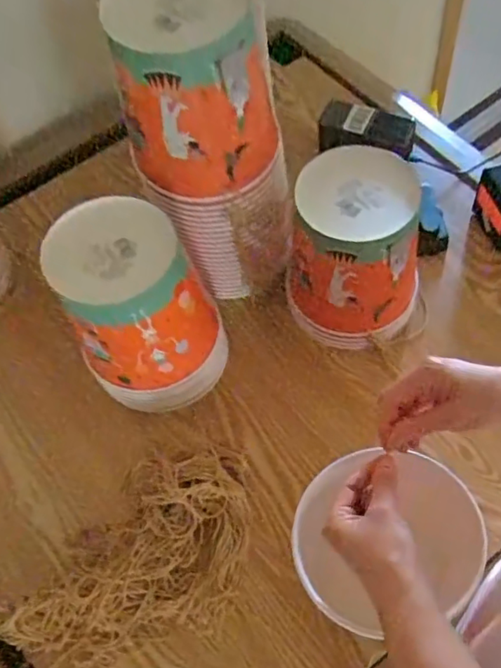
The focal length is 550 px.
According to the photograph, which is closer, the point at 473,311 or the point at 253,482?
the point at 253,482

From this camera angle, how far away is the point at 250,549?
1.819ft

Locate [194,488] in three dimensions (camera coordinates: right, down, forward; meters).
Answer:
(-0.060, 0.167, 0.569)

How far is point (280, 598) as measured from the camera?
20.84 inches

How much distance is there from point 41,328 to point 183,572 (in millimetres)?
391

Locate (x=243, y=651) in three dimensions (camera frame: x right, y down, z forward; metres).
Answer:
(-0.010, 0.328, 0.507)

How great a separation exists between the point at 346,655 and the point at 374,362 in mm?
346

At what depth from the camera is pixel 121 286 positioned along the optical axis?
57.4 cm

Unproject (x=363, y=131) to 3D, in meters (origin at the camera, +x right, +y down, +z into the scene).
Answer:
(0.162, -0.264, 0.840)

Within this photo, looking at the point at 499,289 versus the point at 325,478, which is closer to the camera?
the point at 325,478

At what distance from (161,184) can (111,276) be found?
0.428ft

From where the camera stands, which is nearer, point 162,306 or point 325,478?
point 325,478

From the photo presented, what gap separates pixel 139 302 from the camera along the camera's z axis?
56.1cm

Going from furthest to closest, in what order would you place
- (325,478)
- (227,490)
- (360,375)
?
1. (360,375)
2. (227,490)
3. (325,478)

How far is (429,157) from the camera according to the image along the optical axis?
841 millimetres

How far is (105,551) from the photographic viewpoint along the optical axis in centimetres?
56.3

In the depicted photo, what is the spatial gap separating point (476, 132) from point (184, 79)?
1848 millimetres

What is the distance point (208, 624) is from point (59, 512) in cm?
21.8

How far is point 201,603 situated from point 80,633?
12.3 centimetres

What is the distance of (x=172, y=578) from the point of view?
53.9 cm

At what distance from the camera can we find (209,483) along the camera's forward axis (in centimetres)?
57.7

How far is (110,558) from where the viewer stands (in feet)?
1.818

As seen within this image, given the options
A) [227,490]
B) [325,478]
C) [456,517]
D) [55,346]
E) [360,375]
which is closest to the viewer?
[325,478]
